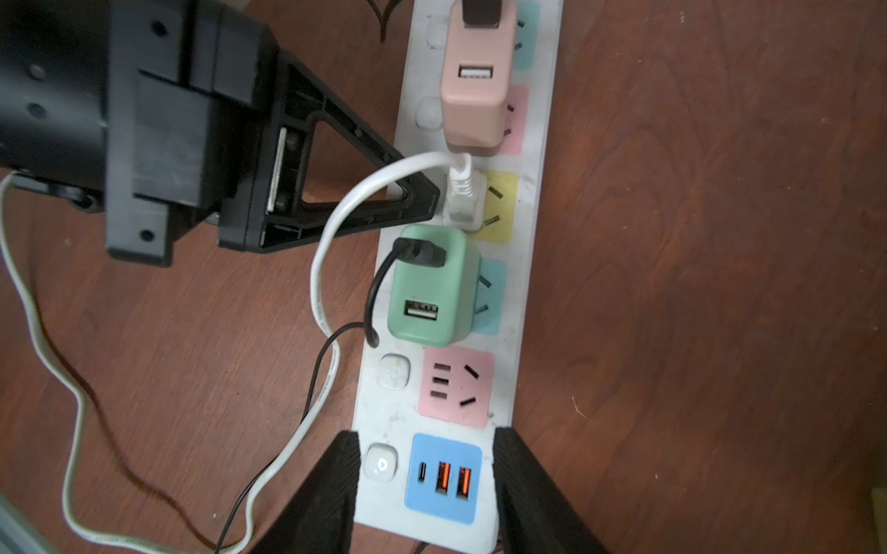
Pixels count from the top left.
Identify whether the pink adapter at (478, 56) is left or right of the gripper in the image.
Right.
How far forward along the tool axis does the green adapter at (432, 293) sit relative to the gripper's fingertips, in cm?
3.0 cm.
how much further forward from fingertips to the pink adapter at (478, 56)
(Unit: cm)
7.5 cm.
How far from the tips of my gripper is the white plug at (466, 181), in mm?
89 mm.
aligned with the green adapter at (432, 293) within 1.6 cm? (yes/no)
No.
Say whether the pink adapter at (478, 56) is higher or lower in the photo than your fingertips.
Higher.
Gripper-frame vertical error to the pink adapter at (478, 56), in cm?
Up: 10.4 cm.
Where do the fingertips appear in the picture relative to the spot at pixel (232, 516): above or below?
Above.
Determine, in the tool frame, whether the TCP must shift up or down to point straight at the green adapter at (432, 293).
Up.
